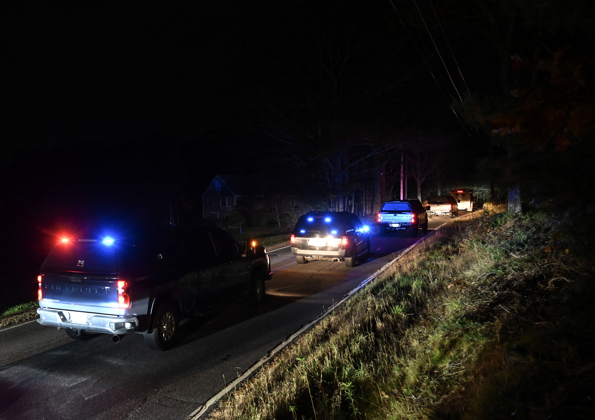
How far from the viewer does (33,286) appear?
1470 centimetres

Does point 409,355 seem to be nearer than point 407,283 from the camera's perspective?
Yes

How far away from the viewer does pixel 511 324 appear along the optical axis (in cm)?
470

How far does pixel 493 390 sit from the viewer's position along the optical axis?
3.39 m

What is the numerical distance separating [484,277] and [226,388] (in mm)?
4438

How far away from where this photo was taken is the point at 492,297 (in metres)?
5.66

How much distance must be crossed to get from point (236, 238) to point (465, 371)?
27649 millimetres

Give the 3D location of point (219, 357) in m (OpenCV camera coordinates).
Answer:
(-1.12, 2.11, 6.04)

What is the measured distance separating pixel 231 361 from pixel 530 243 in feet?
21.0

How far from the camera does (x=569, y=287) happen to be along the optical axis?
463 centimetres

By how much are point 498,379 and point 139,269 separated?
4705 mm

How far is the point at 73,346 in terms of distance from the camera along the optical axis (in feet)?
21.9

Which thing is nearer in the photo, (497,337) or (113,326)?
(497,337)

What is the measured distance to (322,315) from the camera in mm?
7746

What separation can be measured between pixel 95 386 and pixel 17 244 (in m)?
28.0

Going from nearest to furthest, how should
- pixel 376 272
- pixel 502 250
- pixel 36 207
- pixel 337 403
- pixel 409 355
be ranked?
pixel 337 403 < pixel 409 355 < pixel 502 250 < pixel 376 272 < pixel 36 207

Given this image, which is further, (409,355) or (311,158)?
(311,158)

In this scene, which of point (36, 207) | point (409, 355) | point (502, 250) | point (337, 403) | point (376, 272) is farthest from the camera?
point (36, 207)

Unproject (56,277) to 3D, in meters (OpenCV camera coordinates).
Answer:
(-3.53, 1.00, 6.20)

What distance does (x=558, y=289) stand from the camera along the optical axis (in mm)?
5176

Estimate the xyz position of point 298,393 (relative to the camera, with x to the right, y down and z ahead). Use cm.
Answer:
(2, 195, 448)

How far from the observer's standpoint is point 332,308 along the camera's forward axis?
8.05 metres

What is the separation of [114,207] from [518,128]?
44.1 metres
